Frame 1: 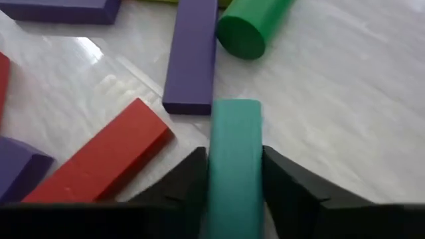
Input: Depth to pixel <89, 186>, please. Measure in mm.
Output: 93 millimeters
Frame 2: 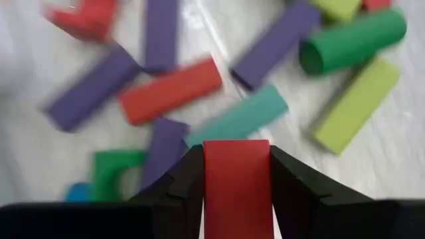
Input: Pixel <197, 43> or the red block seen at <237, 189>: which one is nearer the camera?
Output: the red block seen at <237, 189>
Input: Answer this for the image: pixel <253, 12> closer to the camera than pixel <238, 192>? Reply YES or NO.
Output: NO
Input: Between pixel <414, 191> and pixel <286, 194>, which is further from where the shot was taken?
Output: pixel <414, 191>
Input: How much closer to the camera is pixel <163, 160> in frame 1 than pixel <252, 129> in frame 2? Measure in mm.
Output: 47 millimeters
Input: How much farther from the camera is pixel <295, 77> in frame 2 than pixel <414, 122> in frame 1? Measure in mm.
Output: 65 millimeters
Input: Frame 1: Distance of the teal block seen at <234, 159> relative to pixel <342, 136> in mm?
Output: 60 millimeters
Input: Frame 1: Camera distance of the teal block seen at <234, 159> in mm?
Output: 96 millimeters
